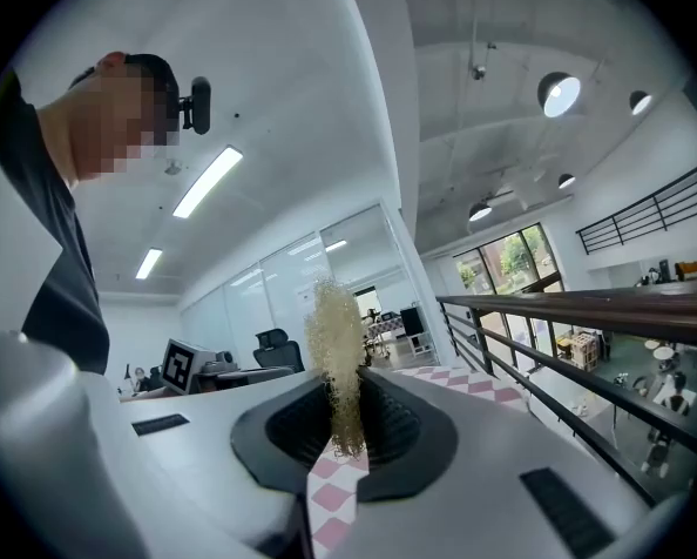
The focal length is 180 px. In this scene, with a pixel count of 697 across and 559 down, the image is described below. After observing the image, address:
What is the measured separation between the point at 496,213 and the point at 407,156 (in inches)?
182.76

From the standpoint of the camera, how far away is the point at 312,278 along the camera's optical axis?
229.7 centimetres

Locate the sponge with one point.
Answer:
(336, 361)

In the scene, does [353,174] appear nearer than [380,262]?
Yes

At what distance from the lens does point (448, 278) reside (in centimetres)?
467.7

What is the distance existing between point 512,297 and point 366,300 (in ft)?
16.000

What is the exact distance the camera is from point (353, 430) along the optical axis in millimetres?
94

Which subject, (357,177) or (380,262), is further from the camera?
(380,262)

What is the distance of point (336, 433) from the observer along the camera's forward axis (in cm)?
9.5

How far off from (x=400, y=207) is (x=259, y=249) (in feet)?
7.059

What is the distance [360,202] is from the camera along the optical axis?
7.064 feet

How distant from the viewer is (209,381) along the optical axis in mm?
177

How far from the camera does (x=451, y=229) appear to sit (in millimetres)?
4436

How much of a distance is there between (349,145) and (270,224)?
173.5 centimetres

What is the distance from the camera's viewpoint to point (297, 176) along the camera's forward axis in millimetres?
2509

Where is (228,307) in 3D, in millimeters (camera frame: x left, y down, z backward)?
(2123, 491, -2758)

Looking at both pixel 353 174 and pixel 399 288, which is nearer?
pixel 353 174

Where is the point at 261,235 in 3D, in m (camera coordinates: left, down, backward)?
(1.399, -0.701, -2.611)
